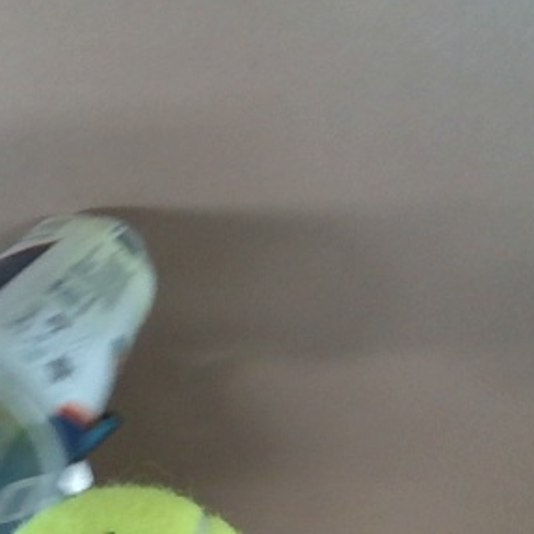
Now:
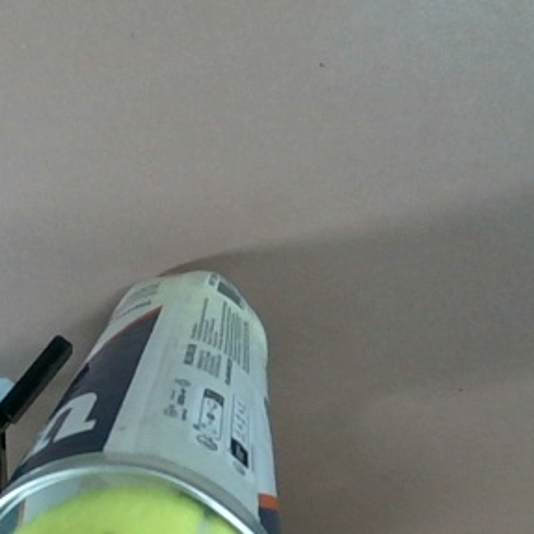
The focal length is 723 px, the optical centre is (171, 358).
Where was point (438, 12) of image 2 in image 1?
[362, 41]
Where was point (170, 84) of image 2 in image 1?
[119, 45]
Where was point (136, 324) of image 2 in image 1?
[28, 251]
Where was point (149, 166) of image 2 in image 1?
[87, 114]
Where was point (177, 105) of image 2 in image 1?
[122, 65]
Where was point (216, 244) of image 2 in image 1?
[133, 198]
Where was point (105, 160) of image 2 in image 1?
[49, 99]
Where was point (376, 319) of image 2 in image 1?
[256, 295]
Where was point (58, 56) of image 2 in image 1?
out of view
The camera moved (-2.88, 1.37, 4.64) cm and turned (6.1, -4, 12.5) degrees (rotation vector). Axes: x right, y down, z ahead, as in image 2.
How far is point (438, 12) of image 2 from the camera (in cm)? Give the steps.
Match in image 1: (362, 41)
Lens distortion: small
Corrected for the turn = (362, 41) rotated by (-6.1, 4, -12.5) degrees = (344, 86)
Parallax in x = 344 − 438 = -94 px
Pixels from centre = 344 − 171 = 173 px
Depth = (focal length × move right − pixels from centre × move ahead) ÷ parallax = (723 × (-2.88) − 173 × 4.64) ÷ (-94) = (-2082.24 − 802.72) ÷ (-94) = -2884.96 ÷ (-94) = 30.7 cm
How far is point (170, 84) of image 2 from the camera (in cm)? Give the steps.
Match in image 1: (119, 45)
Lens distortion: small
Corrected for the turn = (119, 45) rotated by (-6.1, 4, -12.5) degrees = (115, 146)
Parallax in y = 146 − 84 = 62 px
Pixels from centre = 146 − 358 = -212 px
Depth = (focal length × move down − pixels from centre × move ahead) ÷ parallax = (723 × 1.37 − (-212) × 4.64) ÷ 62 = (990.51 − (-983.68)) ÷ 62 = 1974.19 ÷ 62 = 31.8 cm
